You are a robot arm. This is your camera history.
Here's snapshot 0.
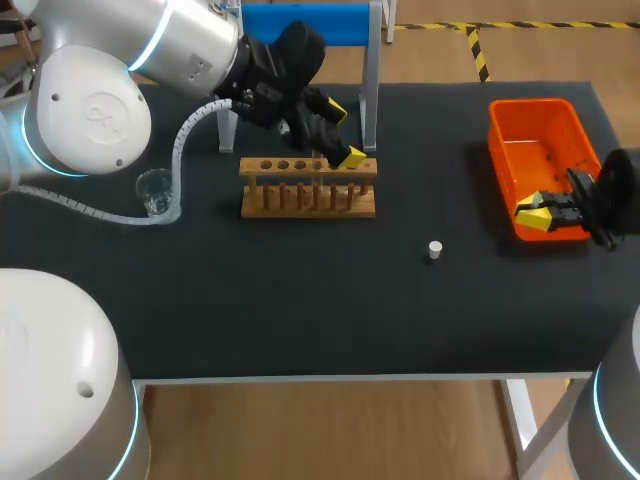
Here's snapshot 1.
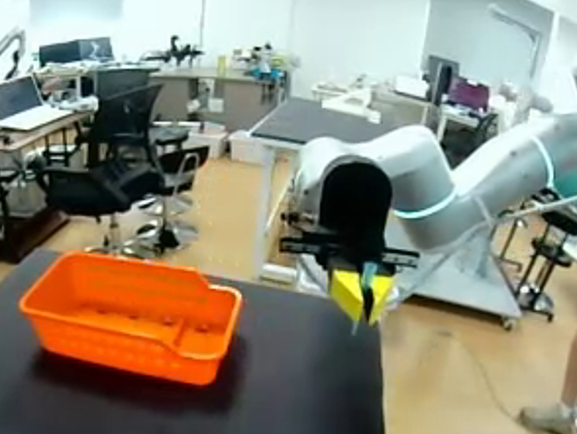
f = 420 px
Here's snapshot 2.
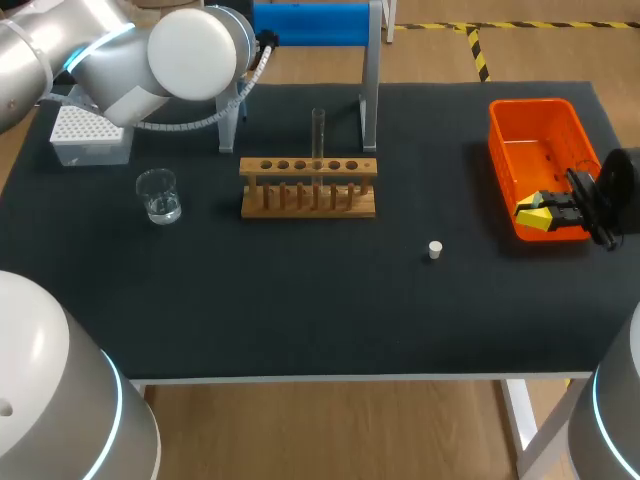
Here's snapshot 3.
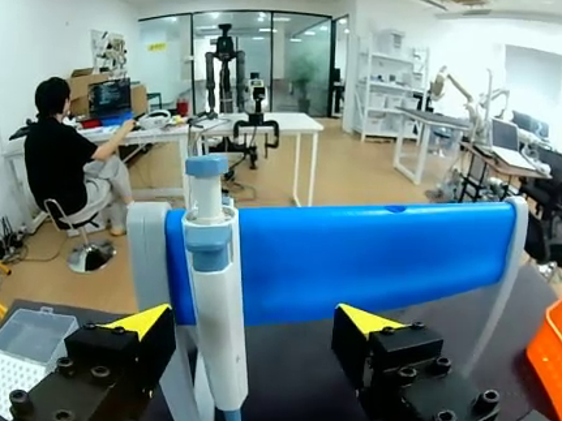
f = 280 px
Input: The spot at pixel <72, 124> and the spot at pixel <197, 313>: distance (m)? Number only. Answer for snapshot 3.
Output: 1.99
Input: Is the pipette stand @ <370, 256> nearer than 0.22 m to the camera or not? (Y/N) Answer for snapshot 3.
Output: Y
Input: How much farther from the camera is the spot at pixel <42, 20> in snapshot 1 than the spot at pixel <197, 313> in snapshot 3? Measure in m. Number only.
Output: 4.61
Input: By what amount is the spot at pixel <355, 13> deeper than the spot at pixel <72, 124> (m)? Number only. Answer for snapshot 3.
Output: 2.17
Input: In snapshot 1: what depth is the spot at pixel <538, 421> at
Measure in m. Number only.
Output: 1.43
